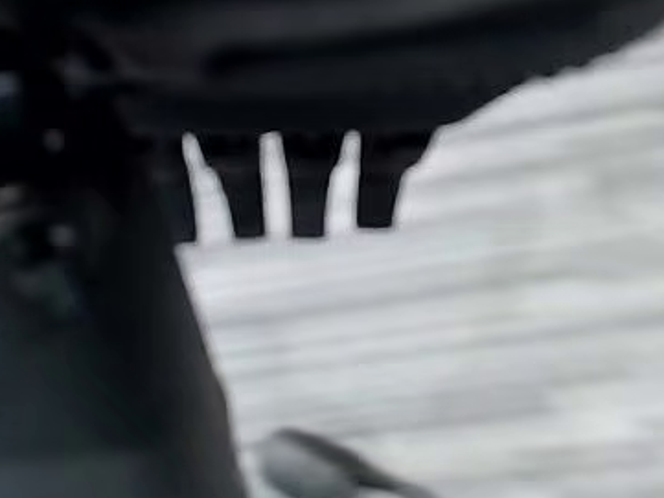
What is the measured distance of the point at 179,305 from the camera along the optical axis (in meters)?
0.08

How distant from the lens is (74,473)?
6.5 centimetres

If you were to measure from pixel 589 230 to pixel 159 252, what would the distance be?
626 mm

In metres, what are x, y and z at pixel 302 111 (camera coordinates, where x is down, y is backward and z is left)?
(-0.018, -0.072, 0.004)

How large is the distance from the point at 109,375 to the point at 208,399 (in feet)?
0.09

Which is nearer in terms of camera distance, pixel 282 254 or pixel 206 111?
pixel 206 111

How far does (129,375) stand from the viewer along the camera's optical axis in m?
0.07

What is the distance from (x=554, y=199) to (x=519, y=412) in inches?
9.24

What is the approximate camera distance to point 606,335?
606 mm

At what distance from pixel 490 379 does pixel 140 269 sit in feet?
1.91

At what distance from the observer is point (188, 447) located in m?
0.08

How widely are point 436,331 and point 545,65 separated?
570 millimetres

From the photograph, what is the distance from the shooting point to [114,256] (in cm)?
6.6

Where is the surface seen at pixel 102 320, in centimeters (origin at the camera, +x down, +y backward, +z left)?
(0.8, -6.1, 2.6)

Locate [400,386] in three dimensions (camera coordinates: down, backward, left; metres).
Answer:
(0.149, -0.608, -0.072)

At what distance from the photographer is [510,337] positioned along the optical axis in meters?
0.61

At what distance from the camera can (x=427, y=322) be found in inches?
24.33

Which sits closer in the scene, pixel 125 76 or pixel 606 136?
pixel 125 76

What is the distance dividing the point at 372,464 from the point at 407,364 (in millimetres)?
109

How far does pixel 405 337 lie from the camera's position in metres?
0.62

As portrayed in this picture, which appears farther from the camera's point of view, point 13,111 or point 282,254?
point 282,254
